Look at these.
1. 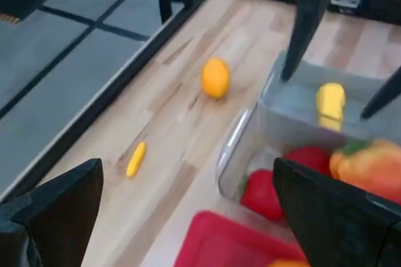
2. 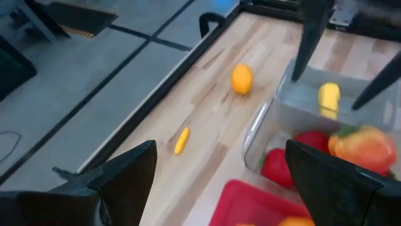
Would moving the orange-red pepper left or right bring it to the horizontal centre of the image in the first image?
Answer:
left
